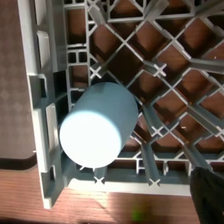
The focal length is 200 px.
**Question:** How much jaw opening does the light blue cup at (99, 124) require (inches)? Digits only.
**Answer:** 2.2

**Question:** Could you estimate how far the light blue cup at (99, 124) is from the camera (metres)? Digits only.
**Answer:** 0.168

